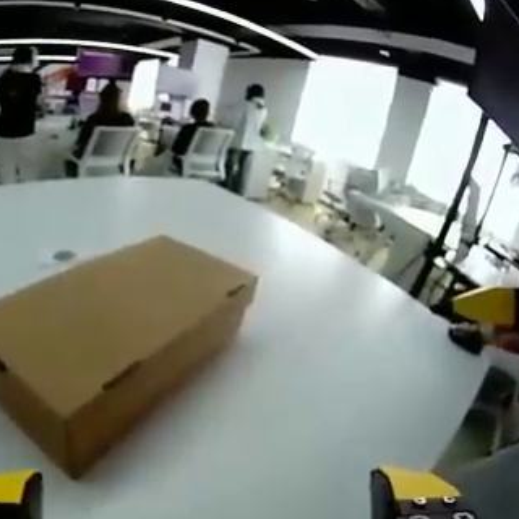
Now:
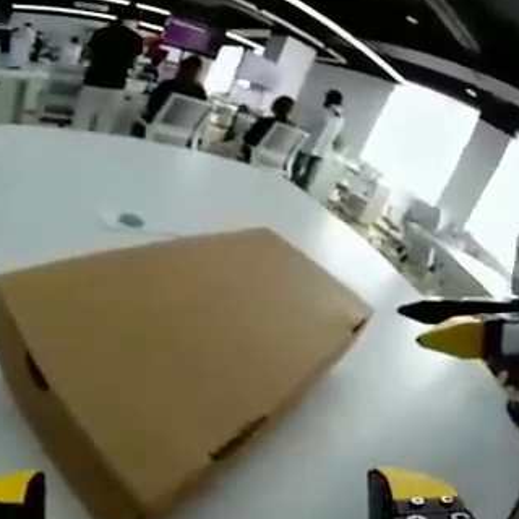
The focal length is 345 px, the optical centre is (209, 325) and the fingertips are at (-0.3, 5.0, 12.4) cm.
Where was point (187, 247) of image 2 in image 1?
[101, 263]
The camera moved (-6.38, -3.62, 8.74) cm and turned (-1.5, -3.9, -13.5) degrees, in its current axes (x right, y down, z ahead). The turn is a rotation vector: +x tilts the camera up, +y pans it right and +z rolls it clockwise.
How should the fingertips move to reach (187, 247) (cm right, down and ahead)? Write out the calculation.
Same point in image 1: (101, 263)
Lens distortion: too large to triangulate
Depth by eye ≈ 27.9 cm
Right of the camera ≈ -1.9 cm
Down from the camera ≈ -6.4 cm
Offset = (right, down, depth) − fingertips = (-1.9, -6.4, 27.9) − (-0.3, 5.0, 12.4) = (-1.6, -11.4, 15.5) cm
Between the fingers? no
